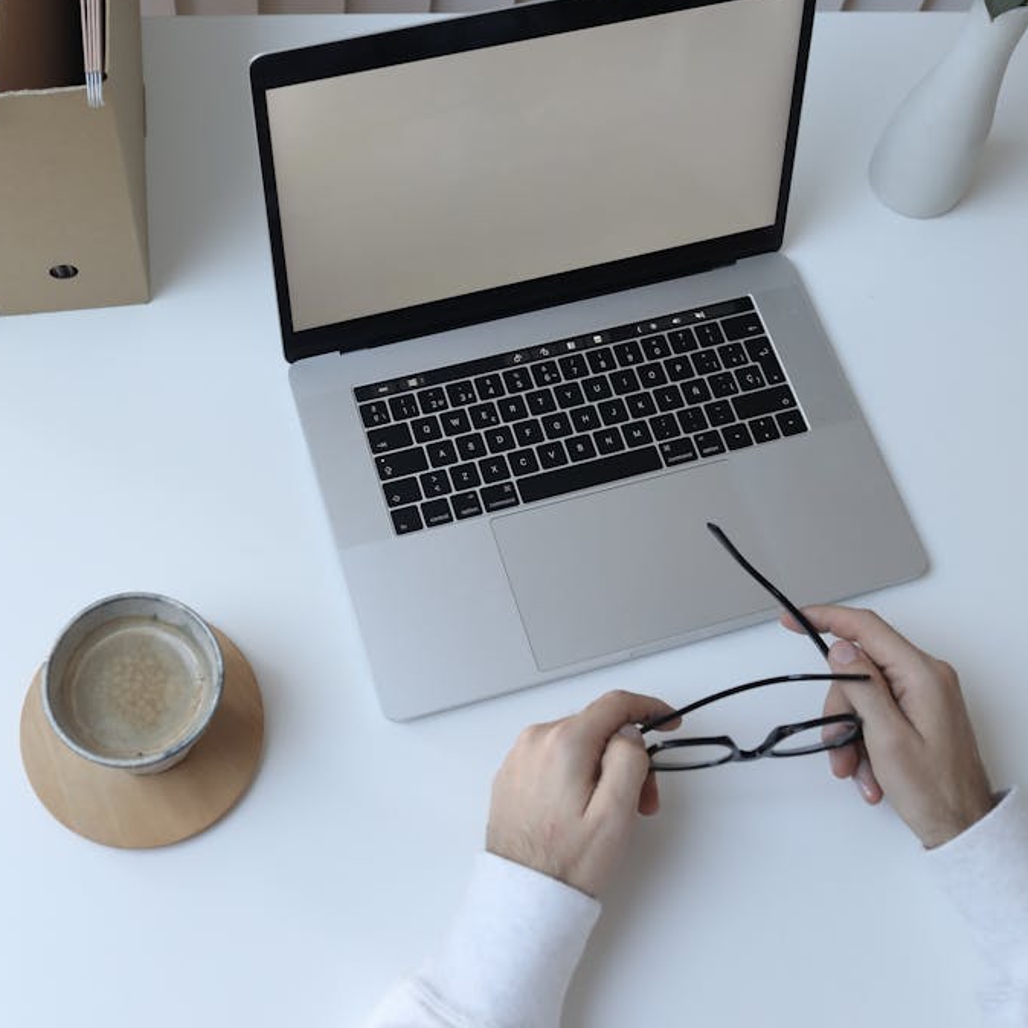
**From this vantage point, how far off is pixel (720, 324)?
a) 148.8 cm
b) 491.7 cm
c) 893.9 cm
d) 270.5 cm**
a)

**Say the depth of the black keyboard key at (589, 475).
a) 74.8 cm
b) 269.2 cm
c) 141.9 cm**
c)

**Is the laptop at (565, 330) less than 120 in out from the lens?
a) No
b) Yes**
b)

